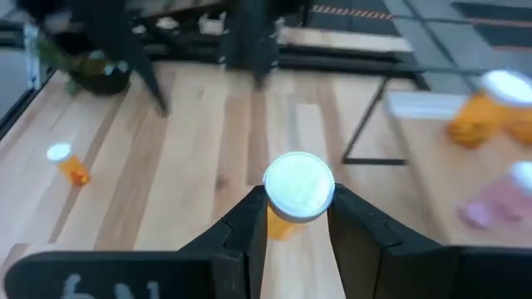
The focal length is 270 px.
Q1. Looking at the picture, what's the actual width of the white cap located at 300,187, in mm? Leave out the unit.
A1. 26

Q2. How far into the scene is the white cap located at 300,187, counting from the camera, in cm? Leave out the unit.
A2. 9.9

